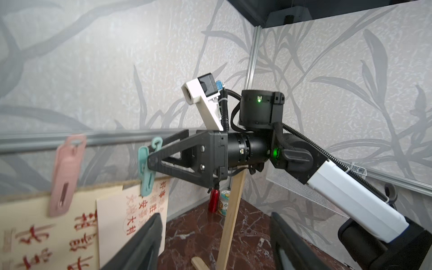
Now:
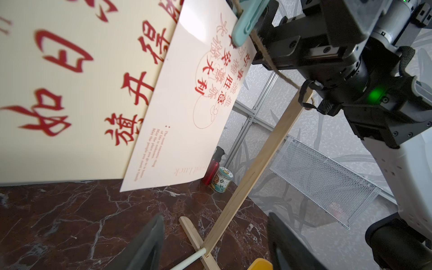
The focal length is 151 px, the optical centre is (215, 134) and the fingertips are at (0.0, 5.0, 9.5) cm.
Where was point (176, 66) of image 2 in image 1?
[107, 237]
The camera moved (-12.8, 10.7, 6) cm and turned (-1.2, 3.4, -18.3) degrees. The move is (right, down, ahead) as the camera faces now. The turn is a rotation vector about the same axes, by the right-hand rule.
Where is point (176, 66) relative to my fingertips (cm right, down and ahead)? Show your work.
Same point in image 1: (107, 237)
Lens distortion: small, but non-square pixels can throw off triangulation
Depth by eye ≈ 11.3 cm
Right of the camera ≈ -2.9 cm
Down from the camera ≈ -4.7 cm
Offset = (right, down, depth) - fingertips = (-2.9, -4.7, 11.3) - (0.0, 5.0, 9.5) = (-2.9, -9.7, 1.8) cm
Would the fingertips close on that exact spot? no
